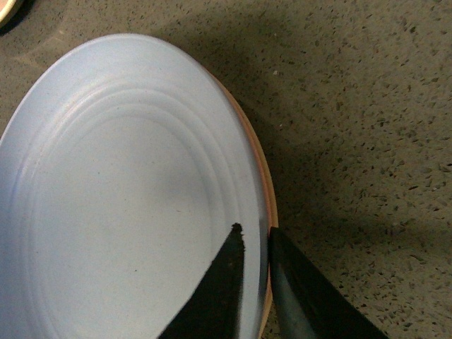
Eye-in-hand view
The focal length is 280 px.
Depth-wise, along the approach, the blue plate seen at (121, 205) lies in front of the fingers by 5.7 centimetres.
The lateral move that lines the hand up with the blue plate seen at (121, 205) is 7.0 centimetres to the left.
